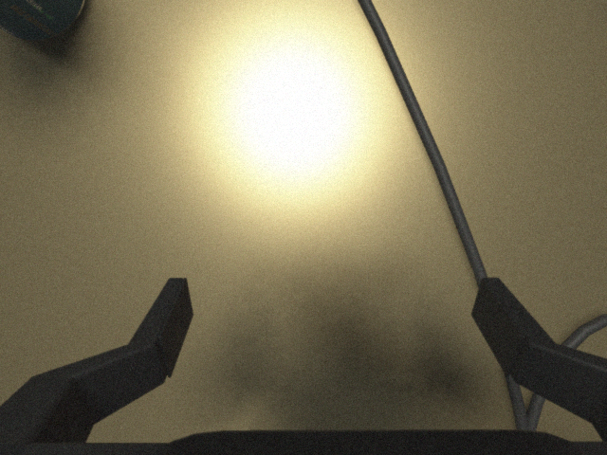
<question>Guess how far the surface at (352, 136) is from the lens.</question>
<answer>About 187 millimetres from the camera.</answer>
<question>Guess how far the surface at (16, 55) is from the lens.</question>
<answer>About 193 millimetres from the camera.</answer>
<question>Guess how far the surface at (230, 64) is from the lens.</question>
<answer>About 189 millimetres from the camera.</answer>
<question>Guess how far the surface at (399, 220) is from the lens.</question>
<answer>About 187 millimetres from the camera.</answer>
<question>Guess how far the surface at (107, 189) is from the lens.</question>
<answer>About 193 millimetres from the camera.</answer>
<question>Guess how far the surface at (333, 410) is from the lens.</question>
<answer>About 191 millimetres from the camera.</answer>
